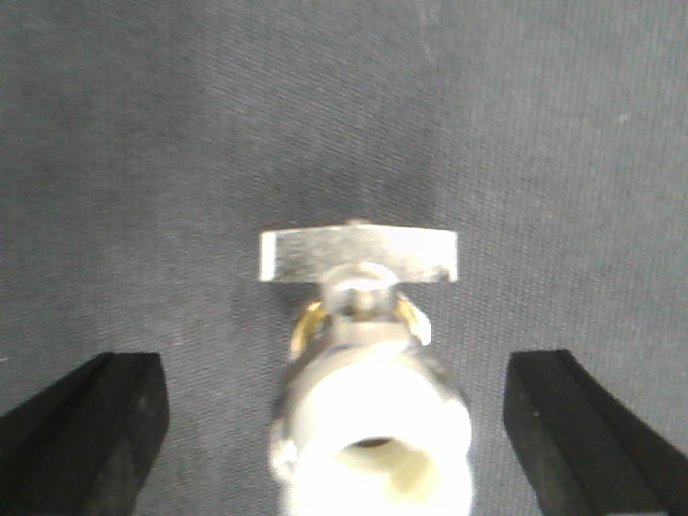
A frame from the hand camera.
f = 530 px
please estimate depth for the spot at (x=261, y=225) Approximately 6.4 inches.
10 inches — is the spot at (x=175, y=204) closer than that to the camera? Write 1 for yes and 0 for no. 1
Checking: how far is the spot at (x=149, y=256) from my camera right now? I'd estimate 6.3 inches.
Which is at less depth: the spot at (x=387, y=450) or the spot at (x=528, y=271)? Going with the spot at (x=387, y=450).
